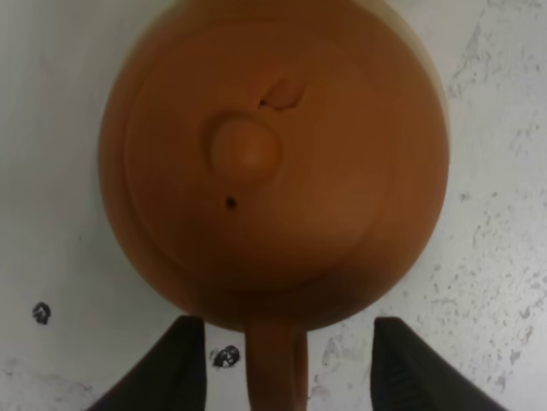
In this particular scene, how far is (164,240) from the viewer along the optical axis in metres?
0.110

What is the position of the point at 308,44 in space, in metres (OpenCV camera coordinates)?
(0.007, -0.031, 0.103)

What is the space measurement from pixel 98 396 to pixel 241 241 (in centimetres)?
11.2

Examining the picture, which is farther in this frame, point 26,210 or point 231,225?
point 26,210

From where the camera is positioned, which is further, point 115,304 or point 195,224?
point 115,304

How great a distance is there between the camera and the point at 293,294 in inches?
4.34

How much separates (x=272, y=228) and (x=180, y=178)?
2.1cm

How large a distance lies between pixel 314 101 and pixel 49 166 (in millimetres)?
112

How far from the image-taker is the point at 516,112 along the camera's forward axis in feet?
0.511

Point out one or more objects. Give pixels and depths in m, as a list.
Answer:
- loop handle [275,360]: 0.112 m

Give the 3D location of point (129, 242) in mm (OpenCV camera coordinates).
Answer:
(-33, 9, 120)

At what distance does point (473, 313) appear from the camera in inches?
6.43

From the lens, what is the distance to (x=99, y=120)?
0.173 m

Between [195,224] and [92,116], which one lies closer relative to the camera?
[195,224]

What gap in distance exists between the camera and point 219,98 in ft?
0.340

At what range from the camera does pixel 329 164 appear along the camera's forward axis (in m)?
0.102

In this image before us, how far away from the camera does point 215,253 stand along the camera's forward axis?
10.7 cm

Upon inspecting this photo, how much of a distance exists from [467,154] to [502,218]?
0.022 meters
